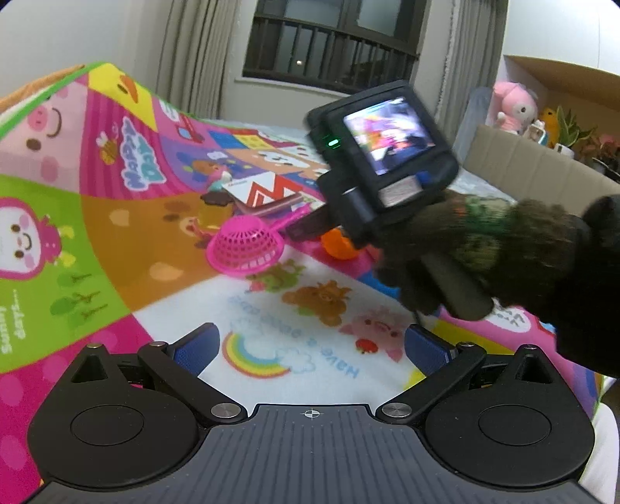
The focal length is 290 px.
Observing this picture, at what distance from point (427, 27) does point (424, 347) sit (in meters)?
2.74

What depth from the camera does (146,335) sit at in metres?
0.19

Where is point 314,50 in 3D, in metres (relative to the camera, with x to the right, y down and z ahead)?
(0.028, -1.614, 1.876)

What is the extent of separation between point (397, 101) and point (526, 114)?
1829mm

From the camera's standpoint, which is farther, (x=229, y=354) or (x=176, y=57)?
(x=176, y=57)

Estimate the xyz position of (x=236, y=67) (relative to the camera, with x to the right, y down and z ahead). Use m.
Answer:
(-0.543, -1.376, 1.756)

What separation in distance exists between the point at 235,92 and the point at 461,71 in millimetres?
1874

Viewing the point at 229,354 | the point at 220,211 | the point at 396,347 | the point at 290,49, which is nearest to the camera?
the point at 229,354

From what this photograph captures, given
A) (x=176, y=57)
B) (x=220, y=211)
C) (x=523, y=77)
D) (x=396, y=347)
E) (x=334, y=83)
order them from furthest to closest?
(x=334, y=83) > (x=176, y=57) > (x=523, y=77) > (x=220, y=211) > (x=396, y=347)

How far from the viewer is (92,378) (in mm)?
70

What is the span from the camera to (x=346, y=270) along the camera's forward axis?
31.9 cm

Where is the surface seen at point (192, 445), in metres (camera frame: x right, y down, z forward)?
(-0.024, 0.039, 0.047)

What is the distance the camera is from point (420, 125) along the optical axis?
145mm

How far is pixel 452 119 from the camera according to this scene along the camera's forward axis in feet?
6.75

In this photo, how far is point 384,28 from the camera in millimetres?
1820

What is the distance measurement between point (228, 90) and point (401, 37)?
1.53m

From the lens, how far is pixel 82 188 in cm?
26.4

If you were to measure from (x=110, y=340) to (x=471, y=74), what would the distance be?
2.82 meters

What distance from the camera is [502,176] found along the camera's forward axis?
50.59 inches

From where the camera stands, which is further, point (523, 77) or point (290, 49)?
point (290, 49)

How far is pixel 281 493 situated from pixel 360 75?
2.55m

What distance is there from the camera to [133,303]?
0.683 feet

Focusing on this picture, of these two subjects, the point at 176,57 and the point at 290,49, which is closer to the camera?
the point at 176,57
